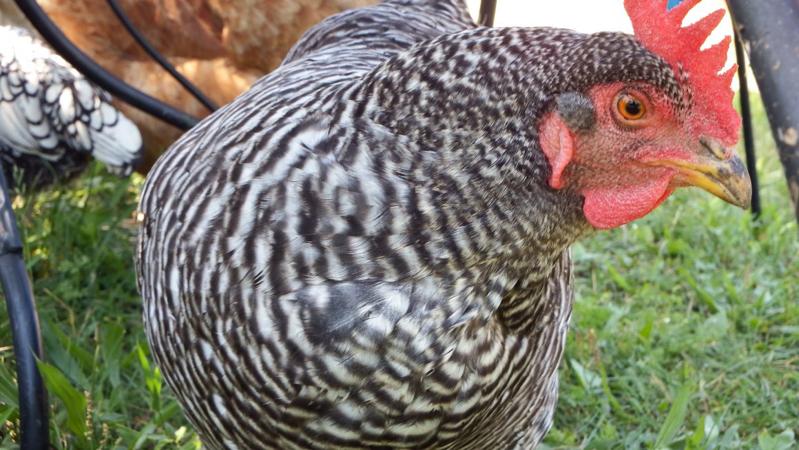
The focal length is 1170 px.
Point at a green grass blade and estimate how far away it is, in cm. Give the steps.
Pixel: (66, 398)
Endpoints: (40, 360), (85, 437)
Size in the image = √((85 − 40)² + (437 − 360)²) = 89 px
Actual size ≈ 4.5 cm
Distance = focal length × actual size / size in the image = 1170 × 4.5 / 89 = 59.2 cm
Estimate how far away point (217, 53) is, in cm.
83.7
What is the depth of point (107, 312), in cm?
75.7
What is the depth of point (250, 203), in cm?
45.1
